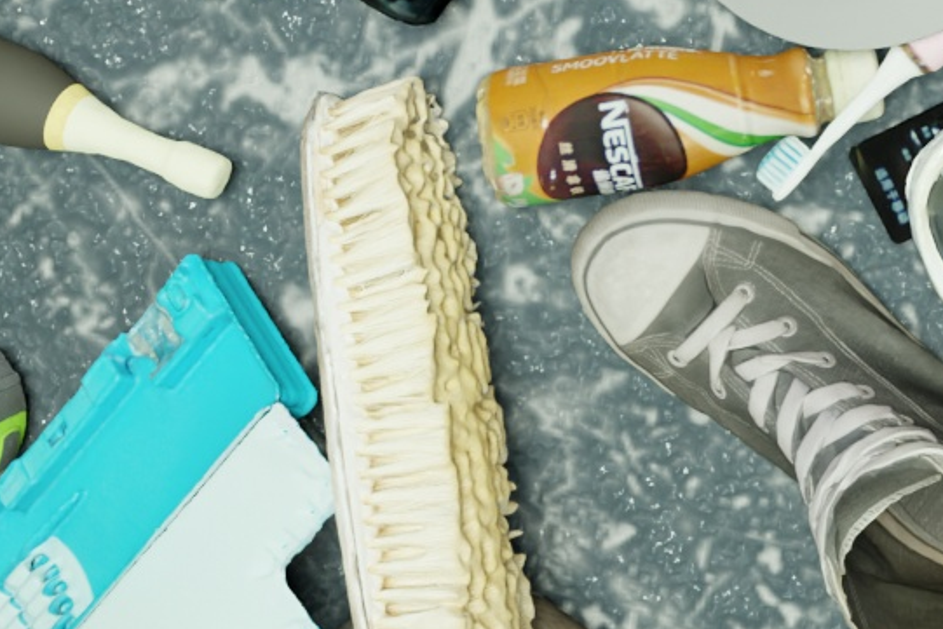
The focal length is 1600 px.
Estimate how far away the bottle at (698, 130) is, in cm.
67.0
